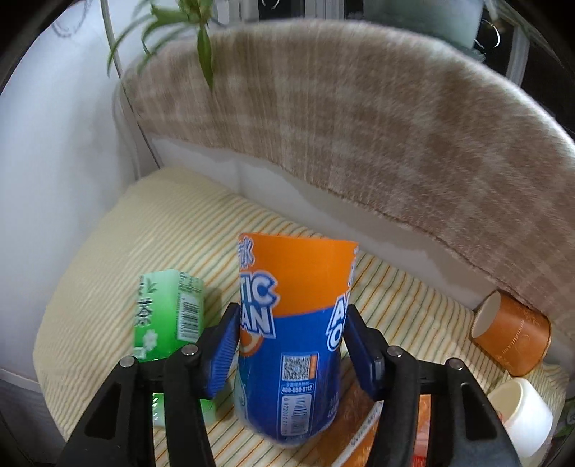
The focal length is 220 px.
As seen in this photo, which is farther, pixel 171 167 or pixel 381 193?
pixel 171 167

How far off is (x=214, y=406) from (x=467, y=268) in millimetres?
241

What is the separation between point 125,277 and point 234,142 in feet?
0.64

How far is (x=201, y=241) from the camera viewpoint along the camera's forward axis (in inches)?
9.00

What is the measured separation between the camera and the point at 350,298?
0.19 metres

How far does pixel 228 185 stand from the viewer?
0.879ft

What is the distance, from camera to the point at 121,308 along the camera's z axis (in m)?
0.18

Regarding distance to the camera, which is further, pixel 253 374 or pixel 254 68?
pixel 254 68

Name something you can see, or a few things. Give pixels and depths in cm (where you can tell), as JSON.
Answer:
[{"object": "yellow striped cloth", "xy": [108, 244], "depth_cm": 23.2}, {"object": "brown tube-shaped cup", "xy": [510, 332]}, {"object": "small white cup", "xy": [521, 417]}]

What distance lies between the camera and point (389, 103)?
0.10m

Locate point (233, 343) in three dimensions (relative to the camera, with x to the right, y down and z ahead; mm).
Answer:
(-27, 44, 96)

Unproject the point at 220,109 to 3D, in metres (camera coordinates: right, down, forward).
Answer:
(-0.064, -0.129, 0.167)

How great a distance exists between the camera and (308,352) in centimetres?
8.6

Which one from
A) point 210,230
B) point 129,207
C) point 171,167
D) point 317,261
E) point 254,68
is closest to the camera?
point 317,261

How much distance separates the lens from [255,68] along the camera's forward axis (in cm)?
11.8

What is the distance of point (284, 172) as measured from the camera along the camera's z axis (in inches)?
7.95

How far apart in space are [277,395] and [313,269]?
0.201 ft

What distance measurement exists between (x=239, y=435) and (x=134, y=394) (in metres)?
0.13
